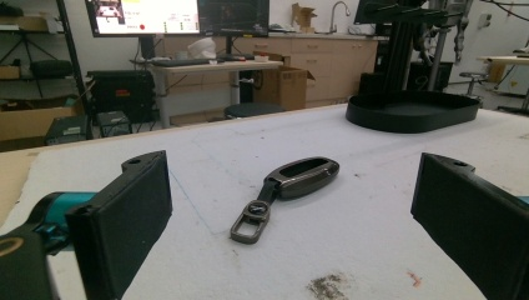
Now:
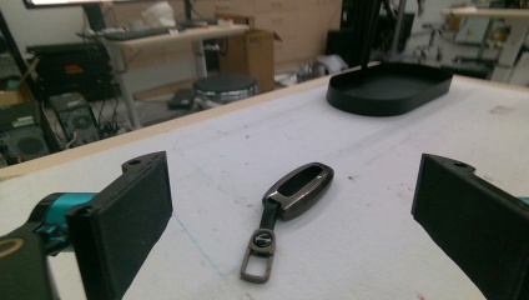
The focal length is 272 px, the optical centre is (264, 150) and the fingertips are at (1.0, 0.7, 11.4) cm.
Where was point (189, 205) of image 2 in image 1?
[195, 180]
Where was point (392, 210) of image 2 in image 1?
[394, 203]
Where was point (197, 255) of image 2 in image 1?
[194, 217]
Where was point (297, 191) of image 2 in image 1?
[298, 174]
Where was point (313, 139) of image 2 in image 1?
[326, 144]
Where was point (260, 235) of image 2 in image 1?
[256, 204]
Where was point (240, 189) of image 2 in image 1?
[246, 174]
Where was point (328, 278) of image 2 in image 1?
[317, 247]
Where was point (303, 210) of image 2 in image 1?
[303, 193]
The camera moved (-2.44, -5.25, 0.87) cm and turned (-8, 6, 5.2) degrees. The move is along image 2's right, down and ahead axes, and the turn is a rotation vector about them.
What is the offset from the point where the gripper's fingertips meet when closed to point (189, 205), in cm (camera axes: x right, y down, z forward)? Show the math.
Match in image 1: (195, 180)
Lens distortion: small
Corrected for the turn = (195, 180) rotated by (8, -6, -5.2) degrees = (166, 150)
Disparity in y = 150 - 205 = -55 px
Pixels from centre = 150 - 150 = 0 px
Depth = (focal length · move down - pixels from centre · move ahead) / disparity = (272 · (-5.25) - 0 · 0.87) / (-55) = (-1428 - 0) / (-55) = -1428 / (-55) = 26.0 cm
Right of the camera = (x - centre x) · depth / focal length = (189 - 264) · 26.0 / 272 = -7.2 cm
Down from the camera = (y - centre y) · depth / focal length = (205 - 150) · 26.0 / 272 = 5.3 cm
Offset = (right, down, depth) - fingertips = (-7.2, 5.3, 26.0) - (1.0, 0.7, 11.4) = (-8.2, 4.6, 14.6) cm
If I closed now, would that point be between the fingertips? no
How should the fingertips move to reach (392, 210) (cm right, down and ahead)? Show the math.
Match in image 1: (394, 203)
Lens distortion: small
Corrected for the turn = (394, 203) rotated by (8, -6, -5.2) degrees = (361, 153)
Disparity in y = 153 - 210 = -57 px
Pixels from centre = 153 - 150 = 3 px
Depth = (focal length · move down - pixels from centre · move ahead) / disparity = (272 · (-5.25) - 3 · 0.87) / (-57) = (-1428 - 2.61) / (-57) = -1430.61 / (-57) = 25.1 cm
Right of the camera = (x - centre x) · depth / focal length = (392 - 264) · 25.1 / 272 = 11.8 cm
Down from the camera = (y - centre y) · depth / focal length = (210 - 150) · 25.1 / 272 = 5.5 cm
Offset = (right, down, depth) - fingertips = (11.8, 5.5, 25.1) - (1.0, 0.7, 11.4) = (10.8, 4.8, 13.7) cm
If I closed now, would that point be between the fingertips? no
